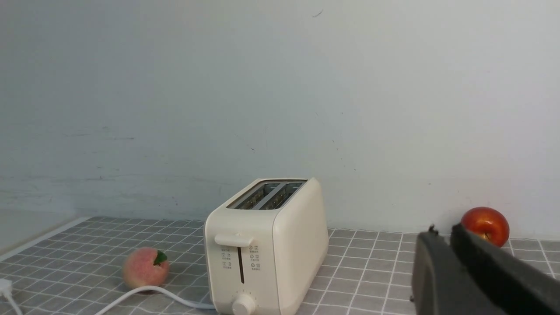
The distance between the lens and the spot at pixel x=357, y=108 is 31 inches.
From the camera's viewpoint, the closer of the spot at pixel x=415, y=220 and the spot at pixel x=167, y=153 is the spot at pixel x=415, y=220.
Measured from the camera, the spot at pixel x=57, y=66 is 42 inches away.
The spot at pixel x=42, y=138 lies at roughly 46 inches from the camera.
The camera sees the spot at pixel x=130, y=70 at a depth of 38 inches.
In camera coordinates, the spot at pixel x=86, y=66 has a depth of 40 inches.
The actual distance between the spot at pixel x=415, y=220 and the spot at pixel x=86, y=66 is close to 35 inches.
